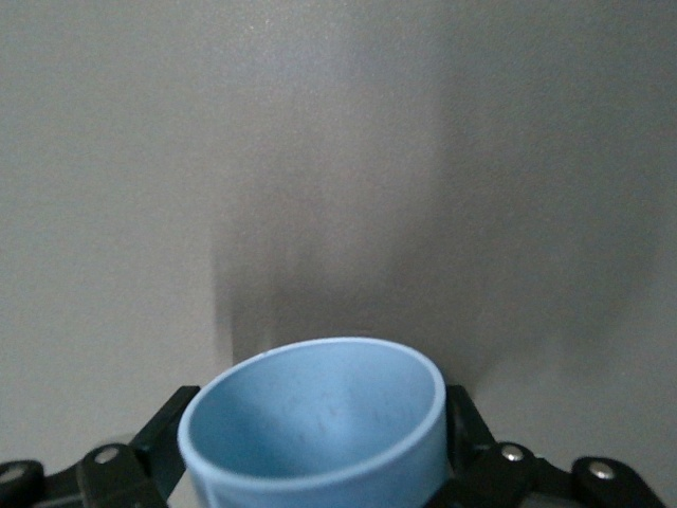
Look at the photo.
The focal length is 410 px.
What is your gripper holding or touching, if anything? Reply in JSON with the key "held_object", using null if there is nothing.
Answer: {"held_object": "light blue cup"}
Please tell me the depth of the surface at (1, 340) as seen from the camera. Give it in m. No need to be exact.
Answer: Roughly 0.18 m from the viewpoint.
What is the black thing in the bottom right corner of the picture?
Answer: Part of your gripper
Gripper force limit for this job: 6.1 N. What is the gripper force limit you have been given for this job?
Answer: The gripper force limit is 6.1 N.
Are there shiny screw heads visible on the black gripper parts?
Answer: Yes, there are.
